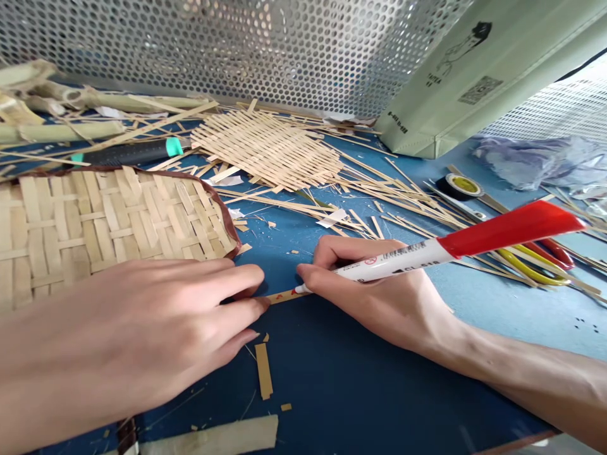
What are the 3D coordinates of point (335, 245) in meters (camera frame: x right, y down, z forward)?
(0.023, 0.018, 0.156)

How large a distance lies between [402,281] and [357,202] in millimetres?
180

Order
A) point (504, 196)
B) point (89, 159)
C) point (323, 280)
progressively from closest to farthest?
point (323, 280) → point (89, 159) → point (504, 196)

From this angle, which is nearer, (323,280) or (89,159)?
(323,280)

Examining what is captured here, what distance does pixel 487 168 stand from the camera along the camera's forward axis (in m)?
0.50

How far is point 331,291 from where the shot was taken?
13.8 cm

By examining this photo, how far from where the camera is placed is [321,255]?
0.527 feet

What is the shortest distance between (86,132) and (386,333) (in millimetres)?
390

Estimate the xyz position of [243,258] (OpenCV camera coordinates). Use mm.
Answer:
(-59, 41, 189)

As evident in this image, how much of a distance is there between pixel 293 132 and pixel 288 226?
0.775 feet

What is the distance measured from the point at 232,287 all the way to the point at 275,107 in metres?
0.44

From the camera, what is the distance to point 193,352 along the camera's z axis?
74 millimetres

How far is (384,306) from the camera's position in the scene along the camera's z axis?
136 mm

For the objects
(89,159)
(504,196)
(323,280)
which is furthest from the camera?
(504,196)

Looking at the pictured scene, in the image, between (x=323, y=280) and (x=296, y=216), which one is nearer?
(x=323, y=280)

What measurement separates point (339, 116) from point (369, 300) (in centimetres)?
46.9

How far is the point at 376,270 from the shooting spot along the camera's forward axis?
137 millimetres

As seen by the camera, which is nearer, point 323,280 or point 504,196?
point 323,280

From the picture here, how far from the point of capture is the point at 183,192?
0.617ft

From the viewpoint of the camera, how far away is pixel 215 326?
8.4 centimetres

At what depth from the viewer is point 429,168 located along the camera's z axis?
0.43m

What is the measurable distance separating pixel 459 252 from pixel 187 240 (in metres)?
0.19

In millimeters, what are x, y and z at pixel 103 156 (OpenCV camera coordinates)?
(-216, -102, 179)
